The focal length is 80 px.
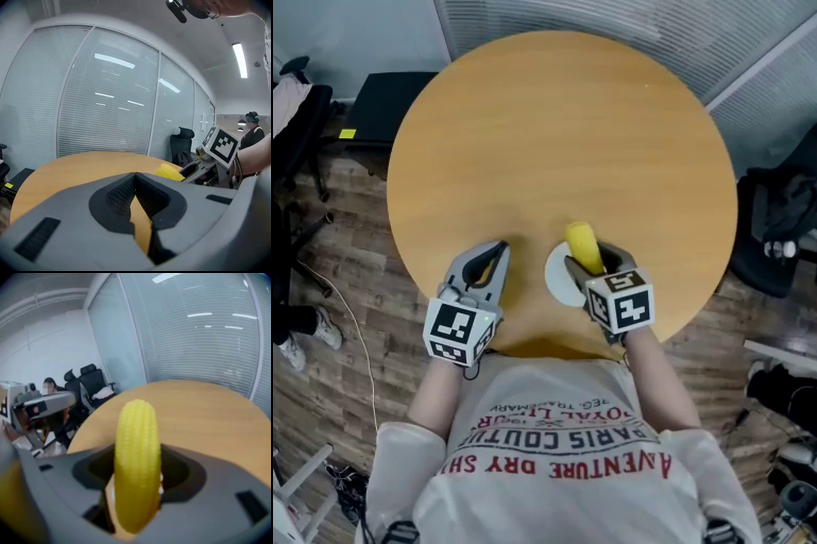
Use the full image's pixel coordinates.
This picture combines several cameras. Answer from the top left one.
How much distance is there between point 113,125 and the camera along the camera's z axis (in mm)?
826

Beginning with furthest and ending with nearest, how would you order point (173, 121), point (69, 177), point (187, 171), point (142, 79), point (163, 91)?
point (173, 121) > point (163, 91) > point (142, 79) > point (69, 177) > point (187, 171)

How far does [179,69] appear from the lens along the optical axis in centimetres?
115.5

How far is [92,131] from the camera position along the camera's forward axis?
74.1 cm

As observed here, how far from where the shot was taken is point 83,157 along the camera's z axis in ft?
1.79

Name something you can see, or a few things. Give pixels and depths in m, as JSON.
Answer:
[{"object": "corn cob", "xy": [169, 171], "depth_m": 0.183}]

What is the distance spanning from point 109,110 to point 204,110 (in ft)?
7.69

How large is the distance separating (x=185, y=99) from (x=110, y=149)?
4.954 ft

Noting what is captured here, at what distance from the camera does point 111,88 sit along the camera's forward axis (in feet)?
2.49

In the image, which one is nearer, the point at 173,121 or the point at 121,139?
the point at 121,139

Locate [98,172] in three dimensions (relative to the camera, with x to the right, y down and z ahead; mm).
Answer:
(-210, 212, 411)

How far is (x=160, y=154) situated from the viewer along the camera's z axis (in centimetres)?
114.6

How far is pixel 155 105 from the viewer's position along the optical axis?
99.9 cm

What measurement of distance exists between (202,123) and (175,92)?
4.017ft

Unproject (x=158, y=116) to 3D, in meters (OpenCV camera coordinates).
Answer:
(0.313, -0.255, 1.044)

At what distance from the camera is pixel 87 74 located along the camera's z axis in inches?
24.78

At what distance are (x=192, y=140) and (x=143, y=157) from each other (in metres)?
1.36

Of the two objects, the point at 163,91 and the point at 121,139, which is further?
the point at 163,91
